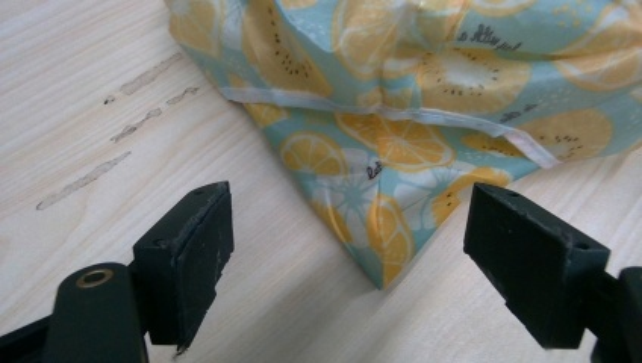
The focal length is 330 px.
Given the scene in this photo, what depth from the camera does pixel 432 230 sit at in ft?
0.472

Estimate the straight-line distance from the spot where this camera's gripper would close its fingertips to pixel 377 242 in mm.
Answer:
24

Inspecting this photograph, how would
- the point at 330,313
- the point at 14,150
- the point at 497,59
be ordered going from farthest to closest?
the point at 14,150 > the point at 330,313 > the point at 497,59

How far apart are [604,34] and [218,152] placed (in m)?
0.158

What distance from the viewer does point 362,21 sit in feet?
0.327

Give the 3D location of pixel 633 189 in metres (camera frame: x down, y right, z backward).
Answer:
(0.004, 0.159, -0.166)

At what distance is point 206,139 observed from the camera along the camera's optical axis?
0.545 ft

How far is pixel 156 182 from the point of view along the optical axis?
157 millimetres

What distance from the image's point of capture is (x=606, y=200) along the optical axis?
164 mm

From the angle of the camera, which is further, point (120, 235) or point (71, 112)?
point (71, 112)

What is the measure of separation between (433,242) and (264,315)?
0.082m

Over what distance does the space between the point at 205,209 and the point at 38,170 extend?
13.4cm

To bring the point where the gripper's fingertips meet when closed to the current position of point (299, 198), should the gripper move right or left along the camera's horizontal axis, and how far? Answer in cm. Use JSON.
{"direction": "left", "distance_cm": 2.0}

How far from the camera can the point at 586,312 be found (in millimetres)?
66

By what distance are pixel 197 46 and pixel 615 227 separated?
0.710ft

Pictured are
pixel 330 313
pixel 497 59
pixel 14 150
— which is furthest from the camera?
pixel 14 150

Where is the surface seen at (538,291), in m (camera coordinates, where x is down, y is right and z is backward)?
(0.024, 0.048, -0.072)

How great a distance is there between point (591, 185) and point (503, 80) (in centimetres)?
9.6

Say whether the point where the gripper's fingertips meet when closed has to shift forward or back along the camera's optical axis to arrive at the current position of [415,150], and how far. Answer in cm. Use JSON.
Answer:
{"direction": "forward", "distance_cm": 2.6}

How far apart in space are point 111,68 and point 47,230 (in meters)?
0.092

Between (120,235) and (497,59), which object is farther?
(120,235)

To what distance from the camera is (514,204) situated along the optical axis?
8.0 cm

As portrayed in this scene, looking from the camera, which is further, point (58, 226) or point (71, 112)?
point (71, 112)

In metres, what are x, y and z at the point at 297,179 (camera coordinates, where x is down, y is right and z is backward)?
(-0.001, -0.011, -0.147)

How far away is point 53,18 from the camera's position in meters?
0.194

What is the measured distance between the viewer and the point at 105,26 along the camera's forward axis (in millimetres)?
193

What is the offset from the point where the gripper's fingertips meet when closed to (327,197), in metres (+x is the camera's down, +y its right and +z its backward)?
(-0.001, -0.007, -0.026)
